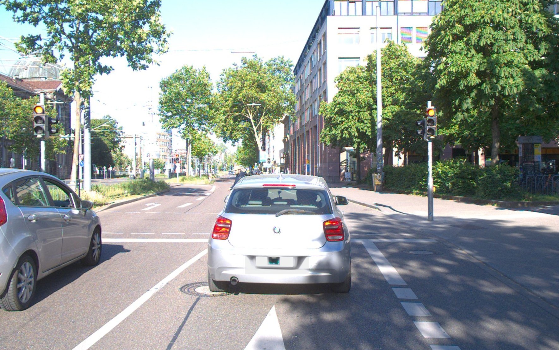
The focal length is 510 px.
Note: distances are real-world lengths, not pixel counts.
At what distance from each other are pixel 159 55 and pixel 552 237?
1426cm

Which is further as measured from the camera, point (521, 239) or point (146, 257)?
point (521, 239)

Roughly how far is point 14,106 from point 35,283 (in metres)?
67.6

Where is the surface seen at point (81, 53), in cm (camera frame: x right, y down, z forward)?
(-770, -450, 2001)

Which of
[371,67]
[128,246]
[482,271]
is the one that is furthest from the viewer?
[371,67]

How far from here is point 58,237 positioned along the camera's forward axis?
6324mm

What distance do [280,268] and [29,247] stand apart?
2.70 meters

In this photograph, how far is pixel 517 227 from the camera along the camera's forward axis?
42.3 ft

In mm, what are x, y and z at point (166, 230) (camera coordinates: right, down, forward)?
(-2799, 1316, 12790)

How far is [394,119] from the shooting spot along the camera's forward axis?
1422 inches

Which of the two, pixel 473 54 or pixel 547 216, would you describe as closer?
pixel 547 216

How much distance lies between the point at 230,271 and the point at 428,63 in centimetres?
2587

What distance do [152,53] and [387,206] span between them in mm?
10701

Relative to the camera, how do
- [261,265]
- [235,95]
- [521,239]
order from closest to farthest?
[261,265] → [521,239] → [235,95]

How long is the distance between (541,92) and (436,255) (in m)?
14.3

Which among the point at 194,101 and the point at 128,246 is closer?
the point at 128,246

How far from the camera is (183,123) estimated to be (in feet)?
203

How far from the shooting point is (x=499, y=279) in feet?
23.3

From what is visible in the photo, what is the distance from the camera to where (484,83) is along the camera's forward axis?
803 inches

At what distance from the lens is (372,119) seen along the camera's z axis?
36419 mm

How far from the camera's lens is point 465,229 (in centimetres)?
1300

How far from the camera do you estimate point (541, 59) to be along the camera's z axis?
23612mm

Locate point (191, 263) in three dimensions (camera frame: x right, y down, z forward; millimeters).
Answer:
(-1401, 1342, 8179)
